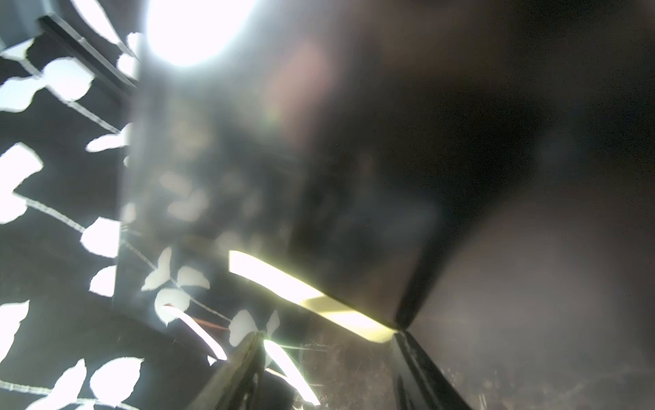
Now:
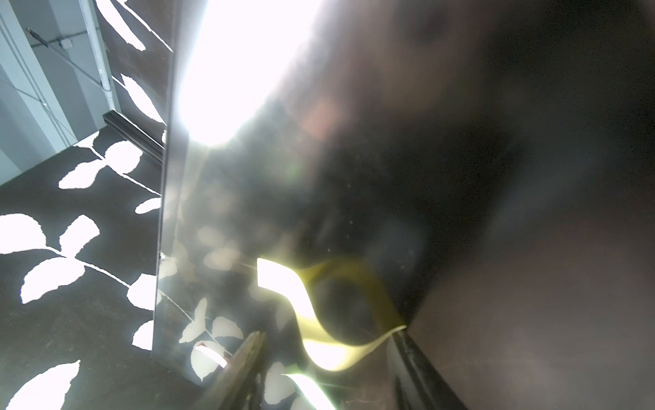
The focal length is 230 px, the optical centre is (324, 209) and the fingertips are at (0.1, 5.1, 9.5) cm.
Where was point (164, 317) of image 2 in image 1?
[125, 266]
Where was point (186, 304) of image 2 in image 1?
[149, 253]
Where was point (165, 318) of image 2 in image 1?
[127, 266]
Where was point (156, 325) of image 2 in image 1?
[117, 273]
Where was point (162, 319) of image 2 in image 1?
[123, 267]
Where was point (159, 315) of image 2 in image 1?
[120, 264]
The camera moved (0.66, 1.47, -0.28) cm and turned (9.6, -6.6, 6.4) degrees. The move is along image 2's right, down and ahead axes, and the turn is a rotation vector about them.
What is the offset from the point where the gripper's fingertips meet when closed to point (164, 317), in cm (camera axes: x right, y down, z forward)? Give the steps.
Same point in image 1: (125, 266)
Lens distortion: small, but non-square pixels can throw off triangulation
Estimated depth ≈ 20.0 cm
Right of the camera ≈ -14.0 cm
Down from the camera ≈ 8.8 cm
From the fingertips = (right, down, depth) - fingertips = (-14.0, 8.8, 20.0) - (0.1, 5.1, 9.5) = (-14.1, 3.7, 10.5) cm
Would the fingertips close on that exact spot? no
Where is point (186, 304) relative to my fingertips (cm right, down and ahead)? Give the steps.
Same point in image 1: (149, 253)
Lens distortion: small
Without the rotation = (149, 253) rotated by (-9.6, 6.6, -6.4) degrees = (188, 307)
Shift in y = 307 - 304 = 3 px, too small to triangulate
Estimated depth ≈ 17.0 cm
Right of the camera ≈ -10.2 cm
Down from the camera ≈ 6.6 cm
From the fingertips = (right, down, depth) - fingertips = (-10.2, 6.6, 17.0) - (0.1, 5.1, 9.5) = (-10.3, 1.5, 7.5) cm
Would the fingertips close on that exact spot? no
